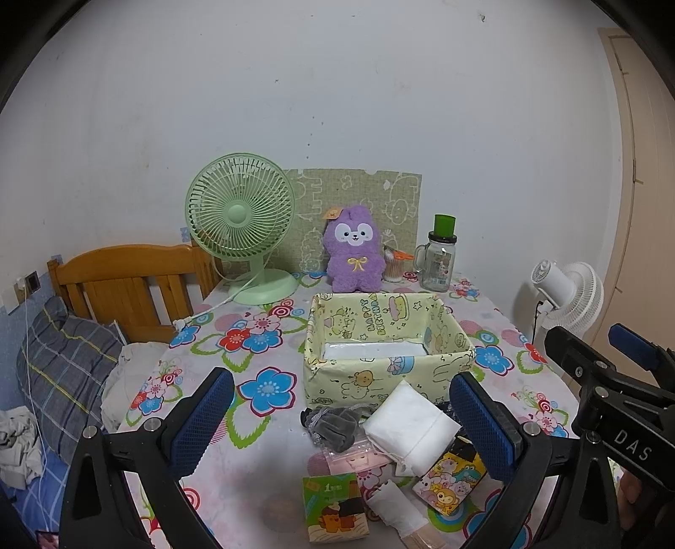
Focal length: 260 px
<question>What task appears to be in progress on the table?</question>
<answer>Sorting small items into a box</answer>
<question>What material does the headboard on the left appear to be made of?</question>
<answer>Wood</answer>
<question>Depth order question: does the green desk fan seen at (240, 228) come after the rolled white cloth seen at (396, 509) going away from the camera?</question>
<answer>yes</answer>
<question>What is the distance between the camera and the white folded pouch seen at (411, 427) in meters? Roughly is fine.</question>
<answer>It's roughly 0.23 metres from the lens.</answer>
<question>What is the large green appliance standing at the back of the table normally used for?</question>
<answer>It is normally used to circulate air and cool people in a room.</answer>
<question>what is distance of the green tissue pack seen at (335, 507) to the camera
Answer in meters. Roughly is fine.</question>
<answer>It's roughly 0.18 metres from the lens.</answer>
